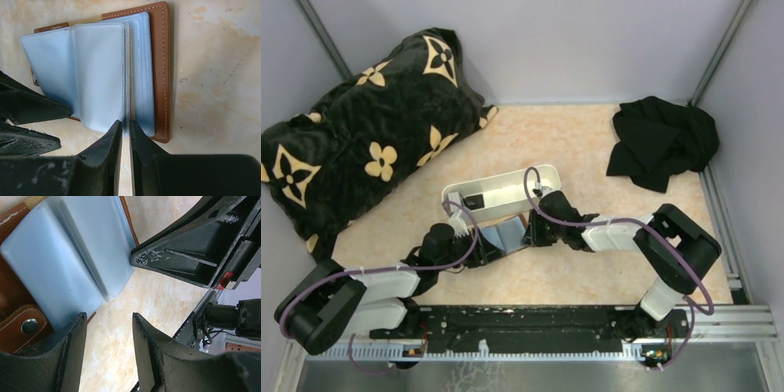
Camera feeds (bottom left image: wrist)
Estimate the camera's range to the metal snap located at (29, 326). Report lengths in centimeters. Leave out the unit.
11.0
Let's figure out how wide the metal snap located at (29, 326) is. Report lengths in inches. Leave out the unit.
0.4
